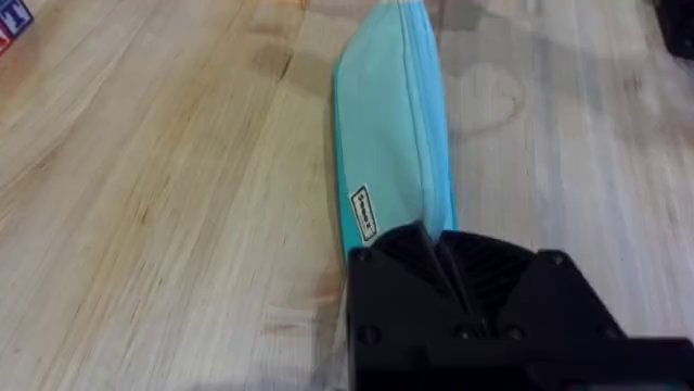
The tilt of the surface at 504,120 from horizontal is 0 deg.
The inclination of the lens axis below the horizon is 61 deg.
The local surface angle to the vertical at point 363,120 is 24 deg.
